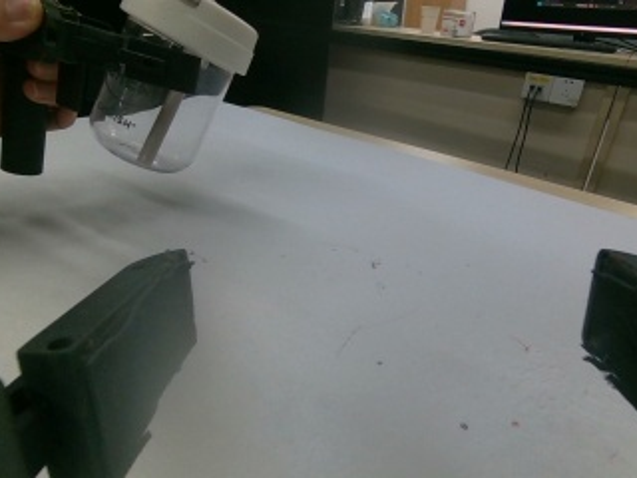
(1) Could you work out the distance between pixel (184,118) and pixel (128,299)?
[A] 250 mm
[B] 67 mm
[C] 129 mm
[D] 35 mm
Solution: A
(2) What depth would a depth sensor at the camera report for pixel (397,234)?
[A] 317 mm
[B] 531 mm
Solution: A
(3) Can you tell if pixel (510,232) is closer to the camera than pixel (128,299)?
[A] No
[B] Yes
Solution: A
